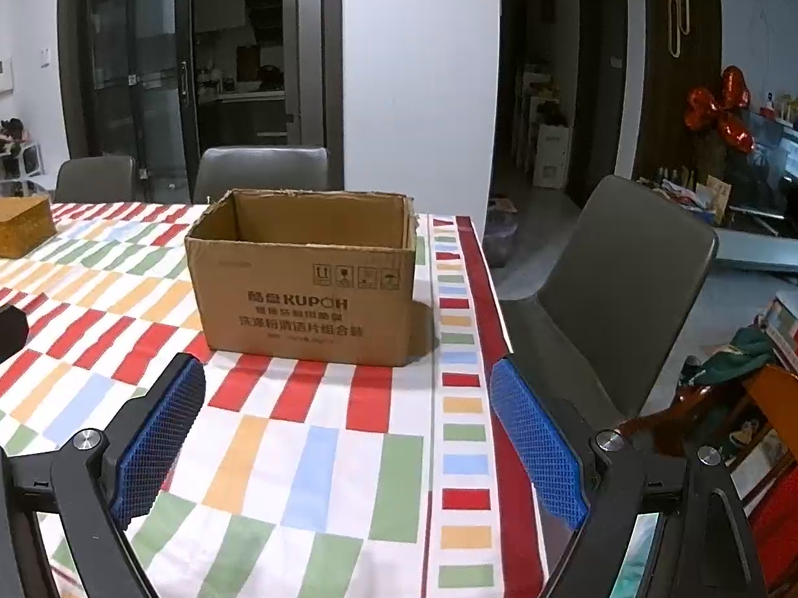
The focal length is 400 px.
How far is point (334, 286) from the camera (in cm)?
38.4
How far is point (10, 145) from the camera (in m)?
1.635
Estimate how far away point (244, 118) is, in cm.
360.8
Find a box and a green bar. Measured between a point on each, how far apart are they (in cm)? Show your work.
Box: at (293, 274), depth ≈ 38.5 cm
Green bar: at (398, 500), depth ≈ 27.9 cm
Offset in the image plane ≈ 20.4 cm
Depth offset = 38.5 − 27.9 = 10.6 cm
Straight-line distance = √(offset in the image plane² + depth offset²) = √(20.4² + 10.6²) = 23.0 cm
